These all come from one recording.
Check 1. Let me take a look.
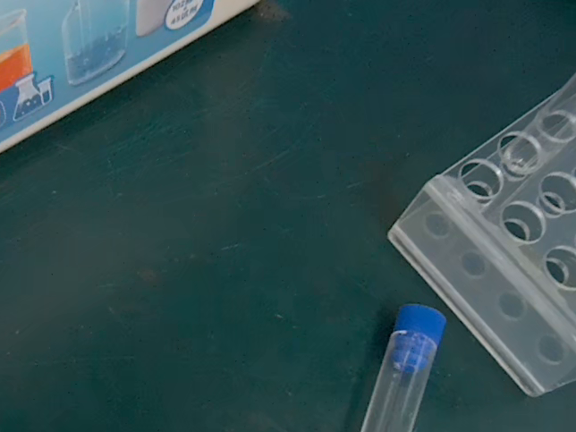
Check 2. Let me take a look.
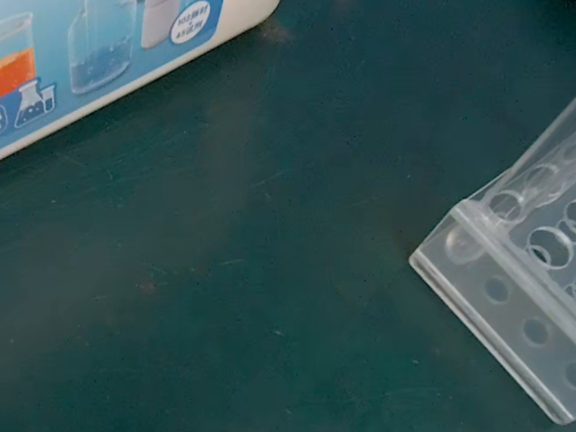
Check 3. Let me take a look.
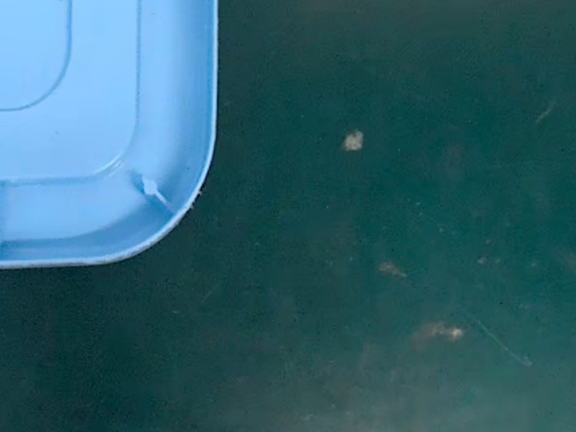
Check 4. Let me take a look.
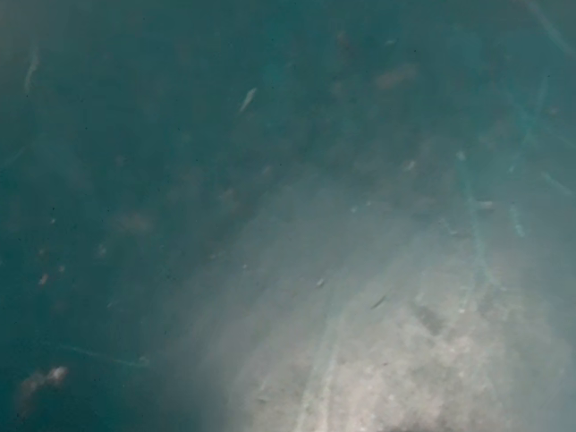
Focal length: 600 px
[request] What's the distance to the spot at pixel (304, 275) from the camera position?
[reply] It's roughly 15.2 cm from the lens.
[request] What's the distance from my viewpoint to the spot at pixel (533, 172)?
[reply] It's 17.1 cm away.
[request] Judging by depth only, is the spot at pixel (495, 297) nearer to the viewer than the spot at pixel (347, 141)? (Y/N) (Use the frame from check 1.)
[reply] Y
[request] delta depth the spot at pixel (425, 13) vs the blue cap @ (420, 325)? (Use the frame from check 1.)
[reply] The spot at pixel (425, 13) is 7.7 cm farther back.
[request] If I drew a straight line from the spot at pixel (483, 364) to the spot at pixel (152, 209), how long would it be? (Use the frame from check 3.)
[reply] Roughly 10.6 cm.
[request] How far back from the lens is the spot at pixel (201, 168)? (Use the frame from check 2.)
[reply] Depth: 24.3 cm.
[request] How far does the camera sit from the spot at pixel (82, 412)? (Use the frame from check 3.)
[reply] I'd estimate 16.7 cm.
